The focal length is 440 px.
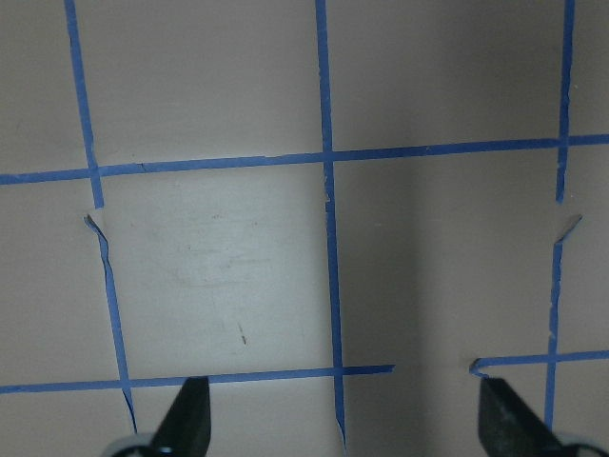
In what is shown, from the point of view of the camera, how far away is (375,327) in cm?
49.1

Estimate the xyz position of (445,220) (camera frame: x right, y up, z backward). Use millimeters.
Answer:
(147, 10, -468)

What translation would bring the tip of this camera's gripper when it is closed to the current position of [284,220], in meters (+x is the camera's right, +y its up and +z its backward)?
(-0.036, 0.068, -0.307)

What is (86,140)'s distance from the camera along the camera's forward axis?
451 millimetres

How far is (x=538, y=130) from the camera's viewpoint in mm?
451

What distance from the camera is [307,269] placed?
478 mm

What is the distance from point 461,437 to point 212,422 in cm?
29.1

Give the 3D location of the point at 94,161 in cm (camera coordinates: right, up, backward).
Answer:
(-21.9, 7.1, -45.5)

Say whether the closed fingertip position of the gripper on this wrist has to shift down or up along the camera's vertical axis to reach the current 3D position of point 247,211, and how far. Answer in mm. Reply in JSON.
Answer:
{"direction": "up", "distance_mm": 77}

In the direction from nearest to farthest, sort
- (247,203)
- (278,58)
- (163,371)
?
(278,58)
(247,203)
(163,371)

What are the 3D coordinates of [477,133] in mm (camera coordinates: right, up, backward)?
(174, 99, -451)

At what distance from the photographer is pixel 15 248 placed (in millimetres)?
472

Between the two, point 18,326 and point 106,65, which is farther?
point 18,326

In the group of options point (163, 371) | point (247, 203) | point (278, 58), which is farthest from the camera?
point (163, 371)

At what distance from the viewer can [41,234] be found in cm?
46.9

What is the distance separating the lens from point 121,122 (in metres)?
0.447

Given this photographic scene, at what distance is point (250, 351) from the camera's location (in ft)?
1.627

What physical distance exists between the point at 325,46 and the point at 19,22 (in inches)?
11.84

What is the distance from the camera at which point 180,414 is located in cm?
12.1

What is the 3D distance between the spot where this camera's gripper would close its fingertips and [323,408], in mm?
380

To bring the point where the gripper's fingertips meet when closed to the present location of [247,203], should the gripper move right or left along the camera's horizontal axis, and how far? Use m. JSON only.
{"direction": "left", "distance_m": 0.075}

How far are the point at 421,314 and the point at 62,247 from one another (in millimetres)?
395

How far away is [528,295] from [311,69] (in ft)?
1.102

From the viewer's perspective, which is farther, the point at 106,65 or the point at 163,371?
the point at 163,371

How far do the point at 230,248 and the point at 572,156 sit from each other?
0.369 metres

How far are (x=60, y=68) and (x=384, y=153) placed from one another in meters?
0.336

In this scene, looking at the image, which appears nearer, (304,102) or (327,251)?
(304,102)
